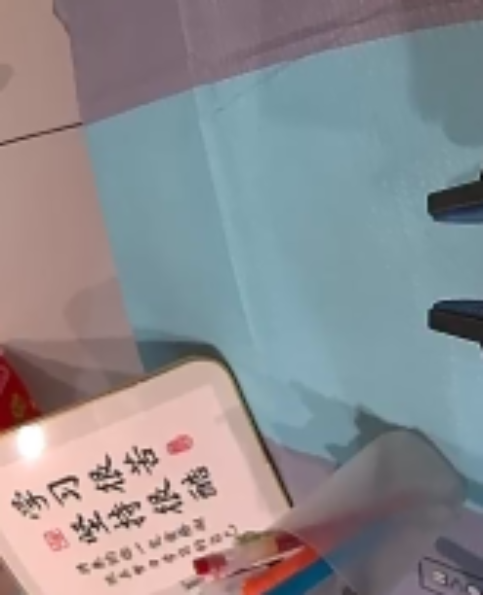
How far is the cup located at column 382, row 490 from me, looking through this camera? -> In this image, the depth of the cup located at column 382, row 490 is roughly 237mm.
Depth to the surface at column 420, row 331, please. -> The distance between the camera and the surface at column 420, row 331 comes out to 240mm.
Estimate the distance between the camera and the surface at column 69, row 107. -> The estimated depth of the surface at column 69, row 107 from the camera is 582mm.
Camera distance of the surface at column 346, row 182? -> Along the camera's viewing axis, the surface at column 346, row 182 is 240mm out.
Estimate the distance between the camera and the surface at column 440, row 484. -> The camera sees the surface at column 440, row 484 at a depth of 247mm.
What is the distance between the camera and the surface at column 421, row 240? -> In this image, the depth of the surface at column 421, row 240 is roughly 220mm.
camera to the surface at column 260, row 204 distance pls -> Along the camera's viewing axis, the surface at column 260, row 204 is 291mm out.
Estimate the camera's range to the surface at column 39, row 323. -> From the viewpoint of this photo, the surface at column 39, row 323 is 617mm away.
